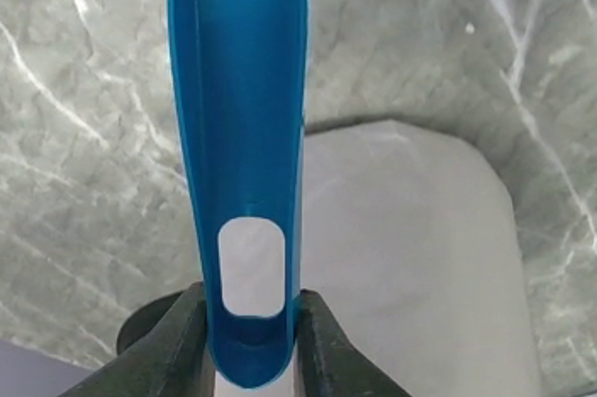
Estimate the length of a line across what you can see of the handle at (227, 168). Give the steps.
Physical span ≈ 1.8 cm
Edge pixels: (187, 168), (299, 168)
Span in the image = 299 - 187 = 112 px
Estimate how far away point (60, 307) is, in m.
0.369
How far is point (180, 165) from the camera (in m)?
0.254
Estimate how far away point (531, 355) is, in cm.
20.0
